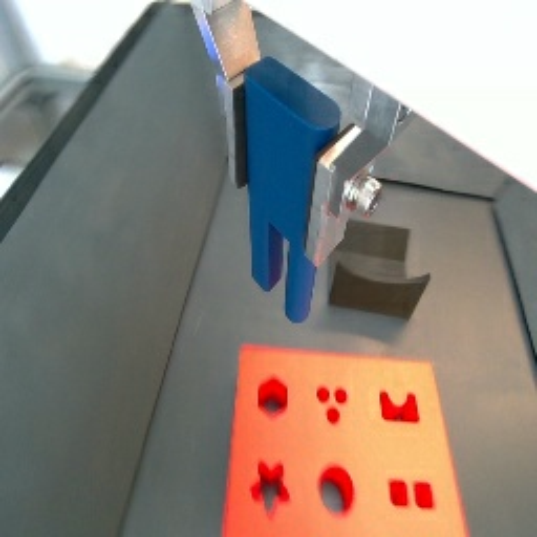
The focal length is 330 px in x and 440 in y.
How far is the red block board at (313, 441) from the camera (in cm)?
35.2
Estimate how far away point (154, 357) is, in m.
0.42
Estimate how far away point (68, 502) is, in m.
0.31
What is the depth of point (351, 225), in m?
0.52
